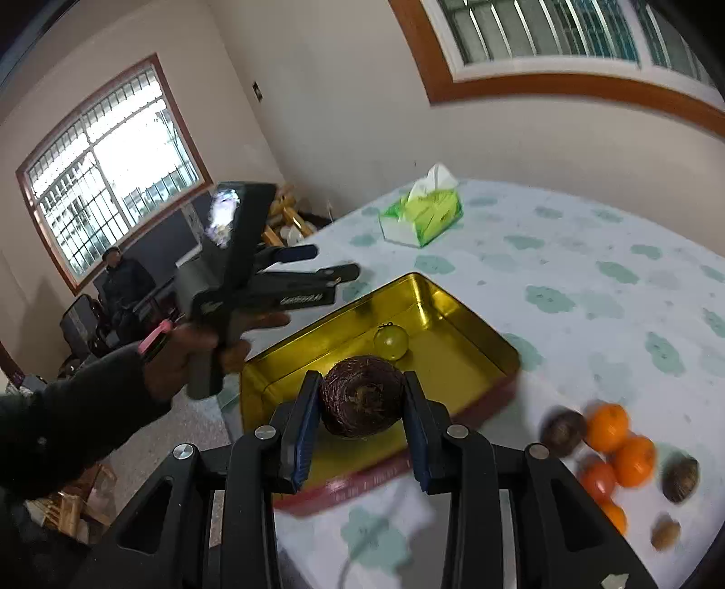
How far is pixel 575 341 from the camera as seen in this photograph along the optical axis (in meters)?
0.220

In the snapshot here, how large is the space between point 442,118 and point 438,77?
0.533 ft

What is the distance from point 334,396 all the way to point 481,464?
6.0cm

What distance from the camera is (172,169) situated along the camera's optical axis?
79.39 inches

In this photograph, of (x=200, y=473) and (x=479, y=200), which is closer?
(x=200, y=473)

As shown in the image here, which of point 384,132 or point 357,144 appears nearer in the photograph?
point 384,132

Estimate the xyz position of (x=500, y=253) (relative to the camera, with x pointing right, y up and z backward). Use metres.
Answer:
(0.204, 0.079, -0.366)

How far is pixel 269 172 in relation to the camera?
248.7 centimetres

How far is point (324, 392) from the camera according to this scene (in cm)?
10.6

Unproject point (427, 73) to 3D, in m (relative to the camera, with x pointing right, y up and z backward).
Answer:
(0.229, 0.802, -0.680)

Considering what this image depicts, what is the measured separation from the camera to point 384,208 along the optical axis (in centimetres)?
64.6

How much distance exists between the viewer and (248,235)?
192 millimetres

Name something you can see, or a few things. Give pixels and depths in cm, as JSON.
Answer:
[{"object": "green tomato", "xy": [391, 342], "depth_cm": 27.1}, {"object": "dark brown fruit", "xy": [362, 396], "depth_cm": 10.1}, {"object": "bench", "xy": [590, 282], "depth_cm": 26.3}, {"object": "gold tin", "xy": [493, 337], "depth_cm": 22.1}]

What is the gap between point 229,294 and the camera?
199 millimetres

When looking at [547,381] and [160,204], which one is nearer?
[547,381]

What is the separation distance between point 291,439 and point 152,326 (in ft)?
7.487

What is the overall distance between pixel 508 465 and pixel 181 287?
0.250 meters

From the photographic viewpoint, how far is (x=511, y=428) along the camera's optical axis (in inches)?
7.52
